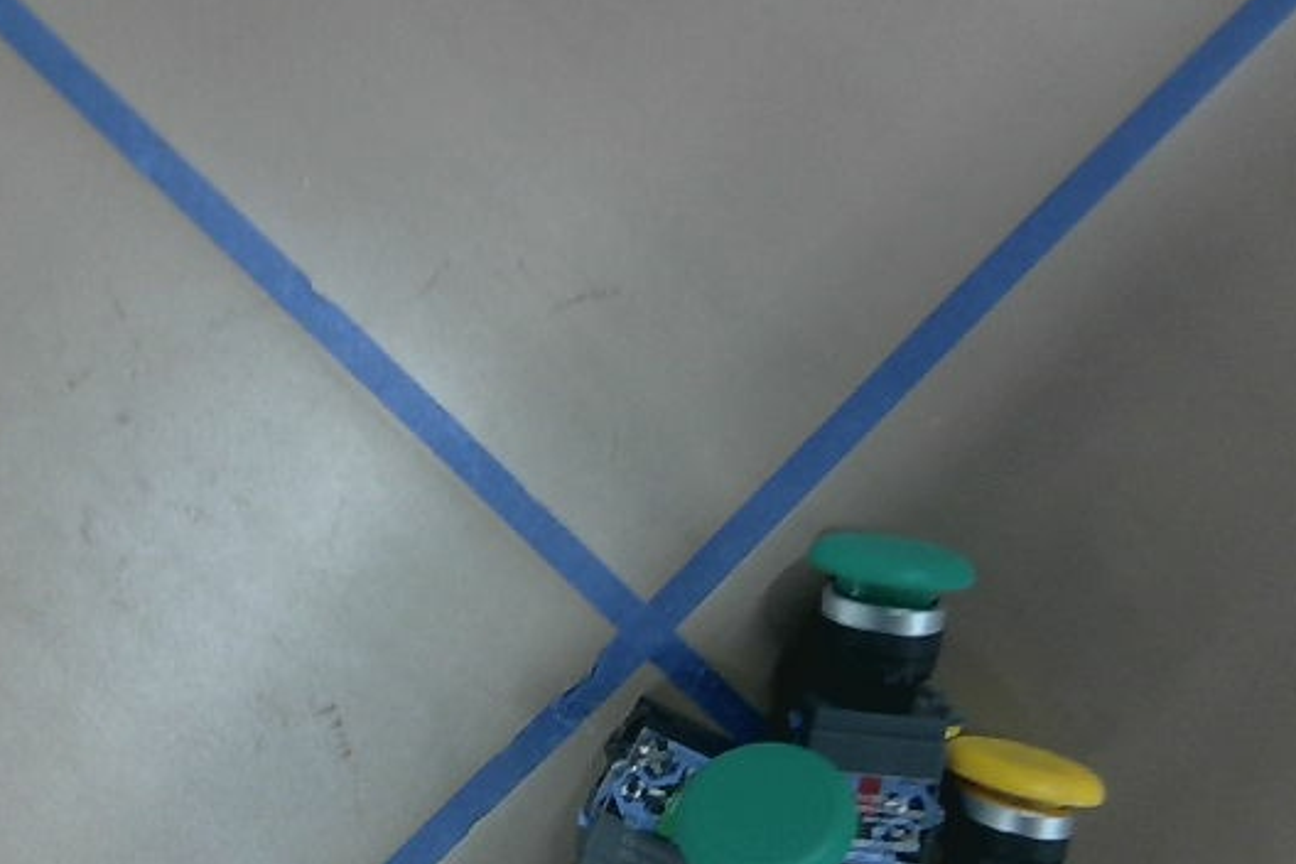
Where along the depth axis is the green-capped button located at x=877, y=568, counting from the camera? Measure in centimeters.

26.0 centimeters.

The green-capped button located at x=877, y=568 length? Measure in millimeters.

37 millimeters.

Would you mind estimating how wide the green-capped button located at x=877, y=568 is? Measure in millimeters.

16 millimeters.

